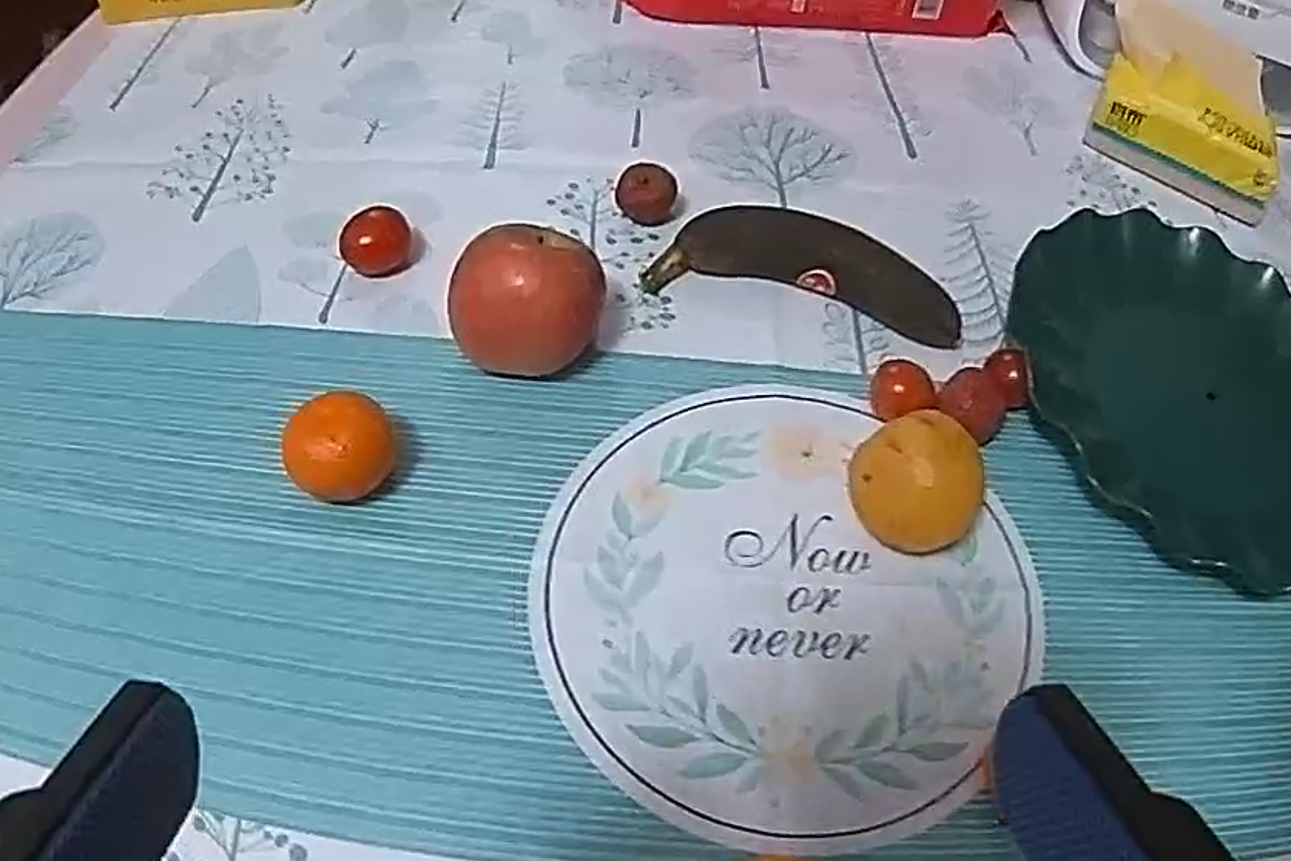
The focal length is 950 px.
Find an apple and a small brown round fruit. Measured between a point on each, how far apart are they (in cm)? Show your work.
Apple: pixel (525, 301), depth ≈ 38.2 cm
Small brown round fruit: pixel (645, 189), depth ≈ 46.7 cm
Gap across the image ≈ 8.8 cm
Depth gap = 46.7 - 38.2 = 8.5 cm
Distance = √(gap across the image² + depth gap²) = √(8.8² + 8.5²) = 12.2 cm
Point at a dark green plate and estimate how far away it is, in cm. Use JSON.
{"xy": [1210, 405], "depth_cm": 40.3}
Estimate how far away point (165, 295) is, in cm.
45.2
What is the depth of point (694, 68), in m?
0.58
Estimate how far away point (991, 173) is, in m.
0.53
